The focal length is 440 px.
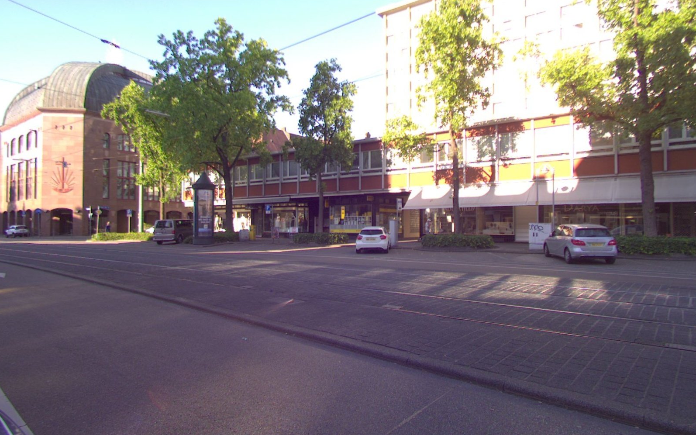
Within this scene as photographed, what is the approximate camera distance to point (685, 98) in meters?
16.6

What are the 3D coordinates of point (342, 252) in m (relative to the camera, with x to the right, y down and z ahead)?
(-0.33, 1.99, 25.89)

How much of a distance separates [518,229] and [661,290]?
21.3 metres

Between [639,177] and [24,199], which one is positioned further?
[24,199]

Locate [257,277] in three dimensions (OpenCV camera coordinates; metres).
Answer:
(-2.37, 1.51, 11.48)

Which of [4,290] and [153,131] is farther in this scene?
[153,131]

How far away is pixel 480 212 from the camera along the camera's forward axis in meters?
31.7

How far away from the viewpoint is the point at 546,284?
10.0m

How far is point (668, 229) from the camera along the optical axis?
24946 mm

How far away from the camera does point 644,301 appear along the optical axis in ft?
24.5

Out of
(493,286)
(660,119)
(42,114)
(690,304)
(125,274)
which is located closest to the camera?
(690,304)

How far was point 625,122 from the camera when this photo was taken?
69.1 feet

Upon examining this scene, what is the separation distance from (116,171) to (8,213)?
20.0 metres

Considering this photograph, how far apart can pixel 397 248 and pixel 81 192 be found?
4912 cm

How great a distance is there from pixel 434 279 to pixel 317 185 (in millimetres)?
22469

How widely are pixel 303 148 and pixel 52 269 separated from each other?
1846 centimetres

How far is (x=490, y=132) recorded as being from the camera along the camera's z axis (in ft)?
94.2

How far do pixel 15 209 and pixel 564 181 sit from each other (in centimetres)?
7217

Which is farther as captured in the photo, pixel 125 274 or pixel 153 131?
pixel 153 131

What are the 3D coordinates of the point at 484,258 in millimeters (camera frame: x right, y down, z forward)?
(6424, 1871, 20488)

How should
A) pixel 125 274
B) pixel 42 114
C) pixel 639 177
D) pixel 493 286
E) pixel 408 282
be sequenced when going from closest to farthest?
pixel 493 286 < pixel 408 282 < pixel 125 274 < pixel 639 177 < pixel 42 114

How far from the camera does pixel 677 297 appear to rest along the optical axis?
309 inches

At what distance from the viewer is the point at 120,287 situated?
9.50 metres
